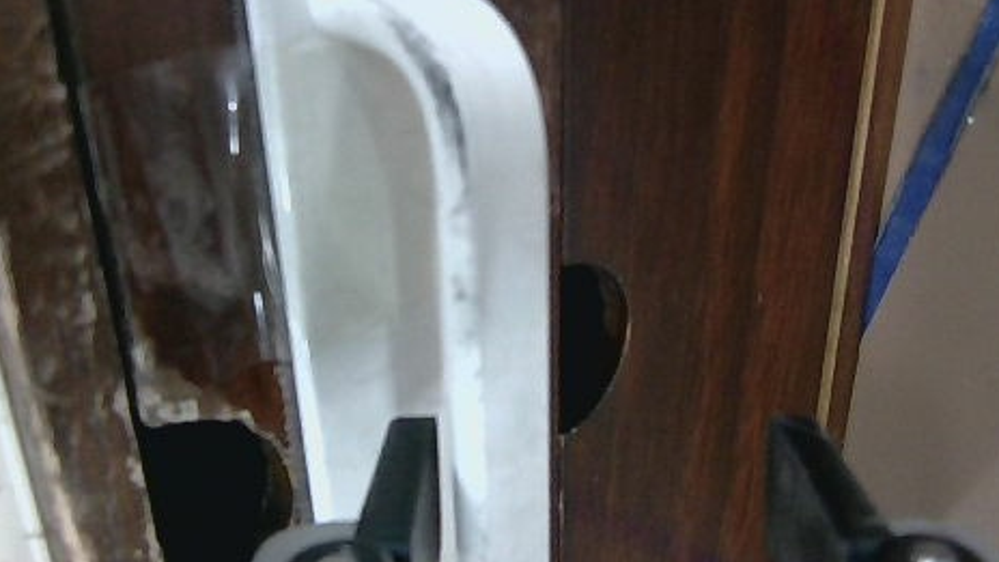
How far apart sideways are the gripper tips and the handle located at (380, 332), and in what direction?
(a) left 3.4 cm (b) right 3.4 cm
a

